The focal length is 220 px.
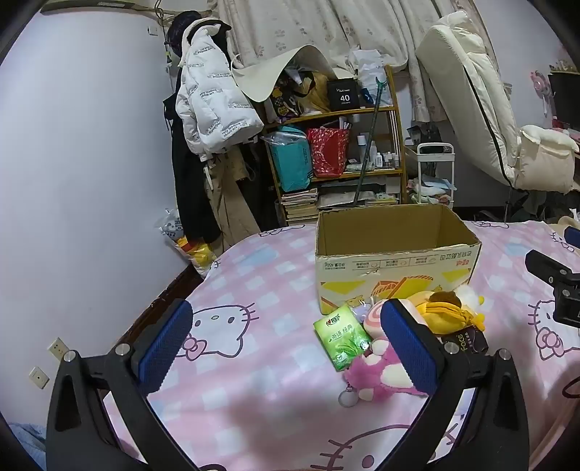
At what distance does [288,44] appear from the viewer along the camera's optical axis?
99.9 cm

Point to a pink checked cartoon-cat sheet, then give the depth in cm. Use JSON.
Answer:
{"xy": [260, 290], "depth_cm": 41.9}

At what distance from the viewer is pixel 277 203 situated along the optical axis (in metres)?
1.238

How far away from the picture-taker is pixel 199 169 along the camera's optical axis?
1005 millimetres

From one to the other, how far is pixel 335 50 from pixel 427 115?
665mm

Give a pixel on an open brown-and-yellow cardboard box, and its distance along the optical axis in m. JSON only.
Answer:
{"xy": [397, 253], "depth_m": 0.251}

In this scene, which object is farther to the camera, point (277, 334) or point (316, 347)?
point (277, 334)

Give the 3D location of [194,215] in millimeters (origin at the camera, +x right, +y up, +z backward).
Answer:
(-465, 104, -1051)

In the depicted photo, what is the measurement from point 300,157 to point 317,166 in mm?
109

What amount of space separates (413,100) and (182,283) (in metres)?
1.753

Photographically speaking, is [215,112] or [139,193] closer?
[215,112]

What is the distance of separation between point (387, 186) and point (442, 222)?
2.799 feet

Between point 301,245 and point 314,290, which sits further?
point 301,245

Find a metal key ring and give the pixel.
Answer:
(348, 398)

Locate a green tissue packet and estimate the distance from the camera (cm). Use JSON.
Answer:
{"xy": [342, 337], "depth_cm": 25.2}

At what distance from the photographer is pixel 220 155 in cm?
105.5

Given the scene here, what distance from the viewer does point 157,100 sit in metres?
1.011

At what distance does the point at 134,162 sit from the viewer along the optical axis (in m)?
0.937

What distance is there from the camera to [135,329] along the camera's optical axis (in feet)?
2.985

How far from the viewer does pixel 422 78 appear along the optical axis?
831 millimetres

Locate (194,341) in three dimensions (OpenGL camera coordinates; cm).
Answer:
(-16.2, -18.3, -33.5)
